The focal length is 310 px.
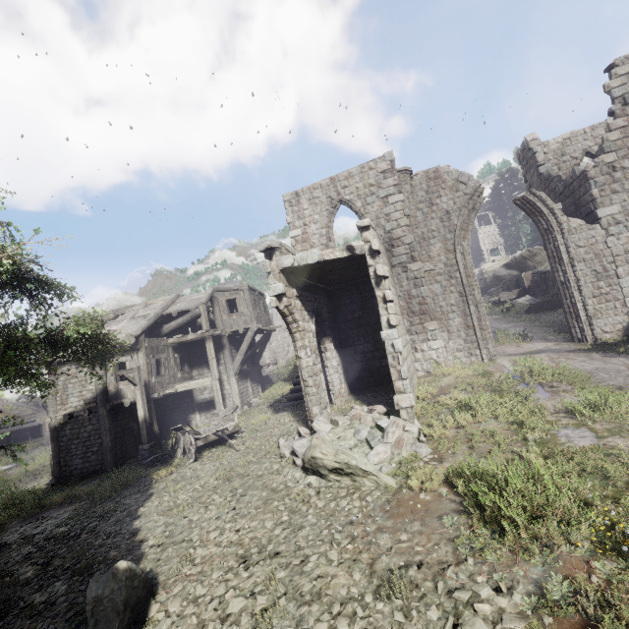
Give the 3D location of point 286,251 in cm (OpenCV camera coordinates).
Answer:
(-104, -236, 1171)

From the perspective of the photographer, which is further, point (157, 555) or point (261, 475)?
point (261, 475)

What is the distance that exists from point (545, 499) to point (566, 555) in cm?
89

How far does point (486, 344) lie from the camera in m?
13.9

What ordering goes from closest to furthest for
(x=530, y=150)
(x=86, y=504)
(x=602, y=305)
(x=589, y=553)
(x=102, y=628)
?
(x=589, y=553)
(x=102, y=628)
(x=86, y=504)
(x=602, y=305)
(x=530, y=150)

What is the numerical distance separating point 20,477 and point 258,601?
2574cm

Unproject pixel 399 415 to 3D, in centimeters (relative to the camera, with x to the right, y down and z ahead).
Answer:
(270, 320, 1000)

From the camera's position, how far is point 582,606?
350 cm

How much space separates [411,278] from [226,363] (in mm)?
12550

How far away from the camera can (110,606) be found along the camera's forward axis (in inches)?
181

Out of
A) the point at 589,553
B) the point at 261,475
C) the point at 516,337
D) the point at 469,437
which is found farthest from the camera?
the point at 516,337

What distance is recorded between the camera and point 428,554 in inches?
184

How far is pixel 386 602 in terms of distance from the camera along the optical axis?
3994 millimetres

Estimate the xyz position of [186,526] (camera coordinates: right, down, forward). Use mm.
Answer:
(-2973, 4909, 7289)

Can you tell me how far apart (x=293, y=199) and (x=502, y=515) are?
622 inches

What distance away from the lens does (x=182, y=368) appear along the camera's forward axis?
65.3 ft

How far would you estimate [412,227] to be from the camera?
48.9 feet

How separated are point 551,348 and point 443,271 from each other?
5.40m

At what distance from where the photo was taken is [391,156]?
1513cm

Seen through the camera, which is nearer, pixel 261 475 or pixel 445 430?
pixel 445 430

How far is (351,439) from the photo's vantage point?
8.47 meters

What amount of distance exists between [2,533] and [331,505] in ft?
38.9

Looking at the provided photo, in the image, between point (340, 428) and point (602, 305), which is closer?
point (340, 428)
